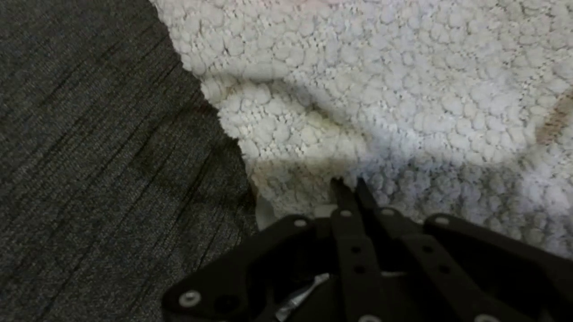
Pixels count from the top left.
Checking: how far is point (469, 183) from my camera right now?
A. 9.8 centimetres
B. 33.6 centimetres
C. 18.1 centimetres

C

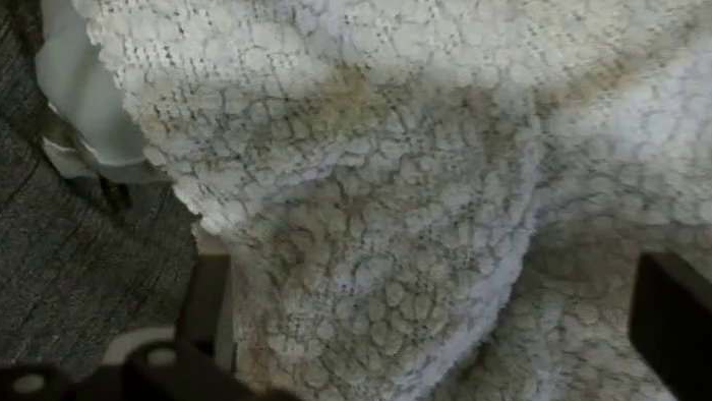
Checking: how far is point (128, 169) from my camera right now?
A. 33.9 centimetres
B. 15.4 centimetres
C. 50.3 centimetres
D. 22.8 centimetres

A

